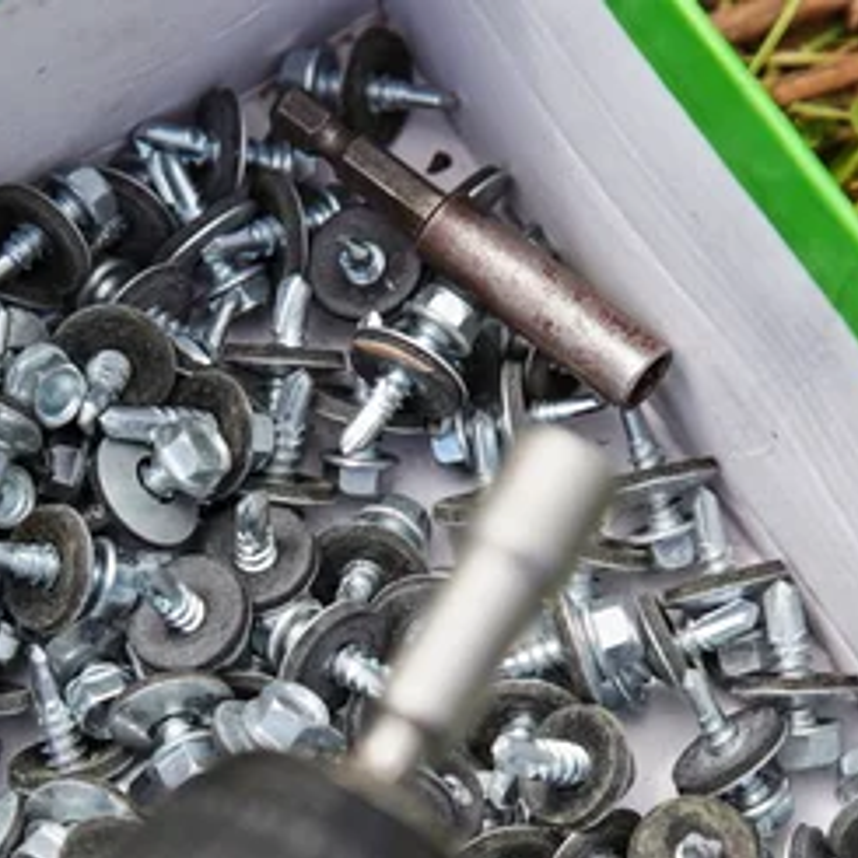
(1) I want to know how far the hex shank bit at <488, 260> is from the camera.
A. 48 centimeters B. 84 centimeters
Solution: A
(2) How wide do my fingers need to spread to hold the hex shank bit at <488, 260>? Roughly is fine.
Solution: 1 centimeter.
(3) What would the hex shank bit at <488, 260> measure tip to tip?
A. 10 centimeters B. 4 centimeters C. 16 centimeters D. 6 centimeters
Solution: D
